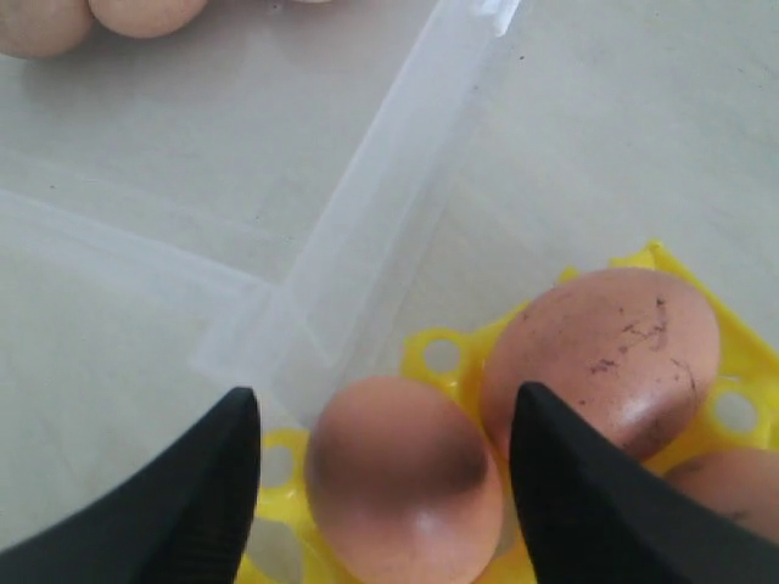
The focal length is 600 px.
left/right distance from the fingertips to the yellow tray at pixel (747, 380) 102 millimeters to the right.
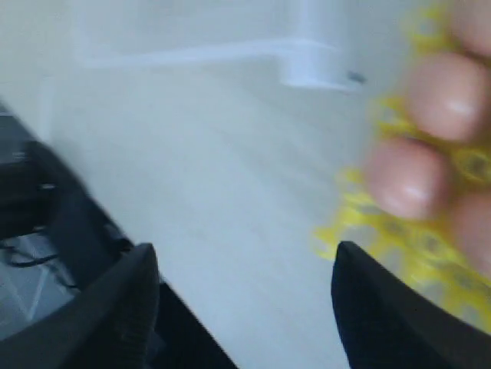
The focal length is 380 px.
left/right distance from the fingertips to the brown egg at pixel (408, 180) 84 millimeters to the right.
